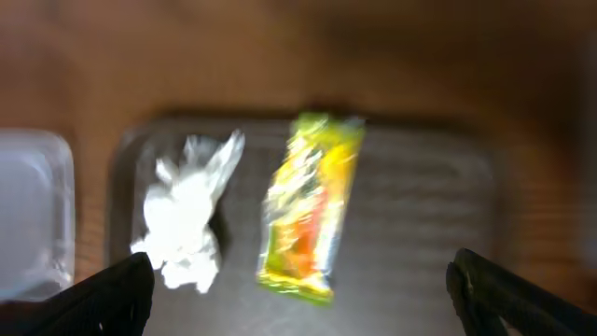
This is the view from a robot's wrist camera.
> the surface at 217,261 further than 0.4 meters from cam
No
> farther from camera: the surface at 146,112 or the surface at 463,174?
surface at 146,112
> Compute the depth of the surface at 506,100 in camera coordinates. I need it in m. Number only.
0.216
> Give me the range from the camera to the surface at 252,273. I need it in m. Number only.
0.242
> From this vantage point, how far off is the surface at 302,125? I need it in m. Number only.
0.223
